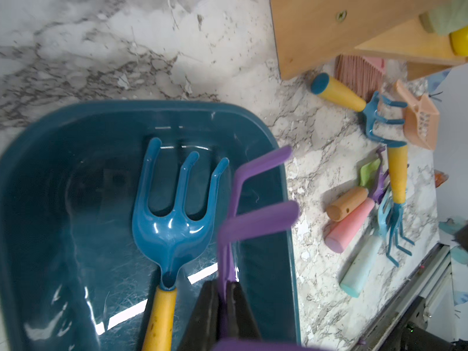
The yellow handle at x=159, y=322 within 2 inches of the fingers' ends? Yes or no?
No.
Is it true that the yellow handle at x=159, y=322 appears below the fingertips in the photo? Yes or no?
Yes.
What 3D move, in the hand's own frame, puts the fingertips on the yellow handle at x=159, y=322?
1.9 inches to the left / 3.0 inches down / 1.1 inches forward.
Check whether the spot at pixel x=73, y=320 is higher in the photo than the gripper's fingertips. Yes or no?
No.
